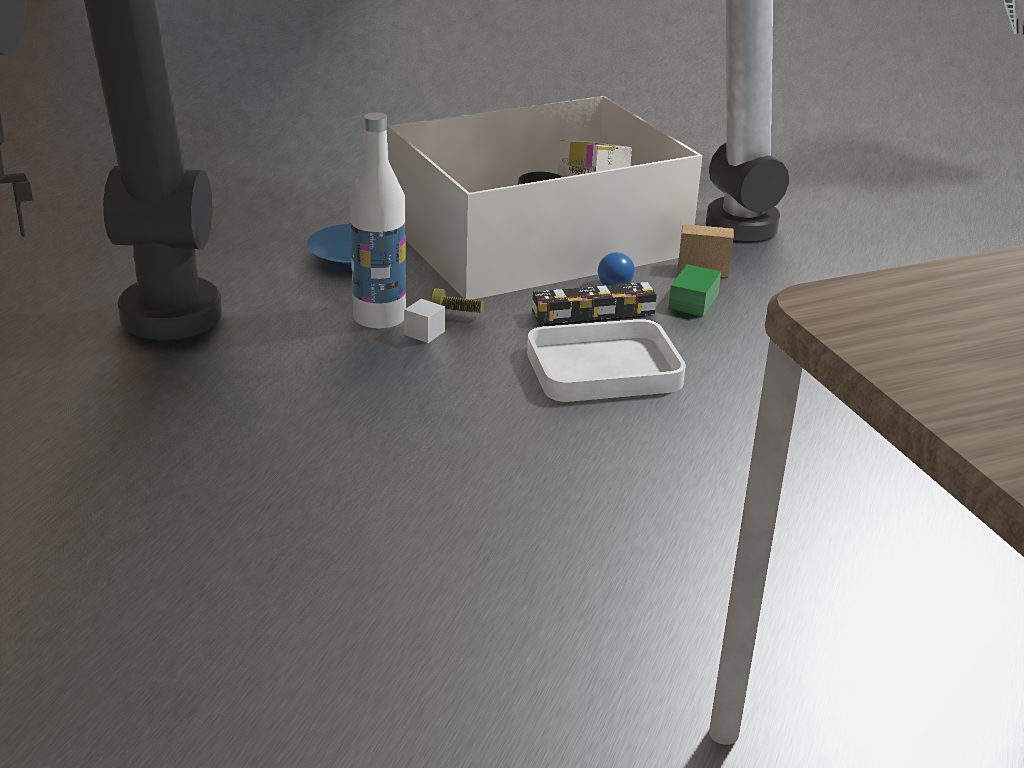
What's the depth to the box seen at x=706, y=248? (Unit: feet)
approximately 7 feet

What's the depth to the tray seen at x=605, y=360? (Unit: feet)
approximately 6 feet

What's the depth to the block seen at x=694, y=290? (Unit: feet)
approximately 6 feet

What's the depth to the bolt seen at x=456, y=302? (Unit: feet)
approximately 6 feet

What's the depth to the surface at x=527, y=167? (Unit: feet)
approximately 7 feet

